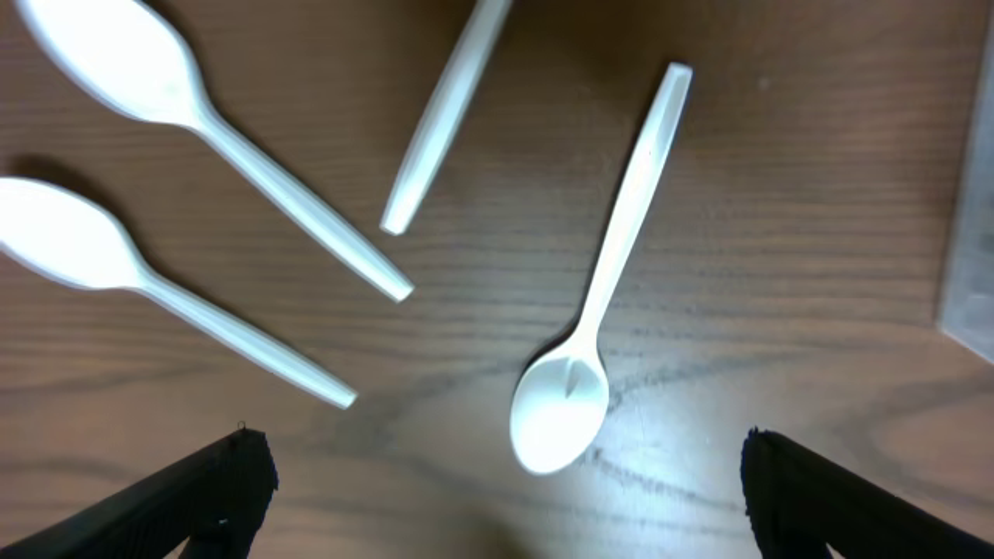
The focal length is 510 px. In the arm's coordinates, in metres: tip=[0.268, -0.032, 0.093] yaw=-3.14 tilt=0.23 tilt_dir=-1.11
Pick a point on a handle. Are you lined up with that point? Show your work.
Handle: at (229, 331)
Where the gripper would land: (527, 298)
Gap right in the picture ≈ -0.129 m
Gap up in the picture ≈ -0.021 m
Picture right, in the arm's axes = (cos(yaw), sin(yaw)) = (cos(-3.14), sin(-3.14)) = (-1.000, -0.002)
Picture up, in the arm's axes = (-sin(yaw), cos(yaw)) = (0.002, -1.000)
Move = gap right × picture right + gap up × picture up = -0.129 × (-1.000, -0.002) + (-0.021) × (0.002, -1.000) = (0.129, 0.021) m
Target = tip + move = (0.268, -0.032) + (0.129, 0.021) = (0.397, -0.011) m
Distance to move = √(0.129² + 0.021²) = 0.131 m
Lined up (within 0.02 m)? 0.131 ≥ 0.02, so no
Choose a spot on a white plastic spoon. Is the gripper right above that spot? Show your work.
White plastic spoon: at (109, 39)
Where the gripper would land: (527, 298)
Gap right in the picture ≈ -0.152 m
Gap up in the picture ≈ 0.093 m
Picture right, in the arm's axes = (cos(yaw), sin(yaw)) = (cos(-3.14), sin(-3.14)) = (-1.000, -0.002)
Picture up, in the arm's axes = (-sin(yaw), cos(yaw)) = (0.002, -1.000)
Move = gap right × picture right + gap up × picture up = -0.152 × (-1.000, -0.002) + 0.093 × (0.002, -1.000) = (0.152, -0.093) m
Target = tip + move = (0.268, -0.032) + (0.152, -0.093) = (0.420, -0.125) m
Distance to move = √(0.152² + (-0.093)²) = 0.178 m
Lined up (within 0.02 m)? 0.178 ≥ 0.02, so no
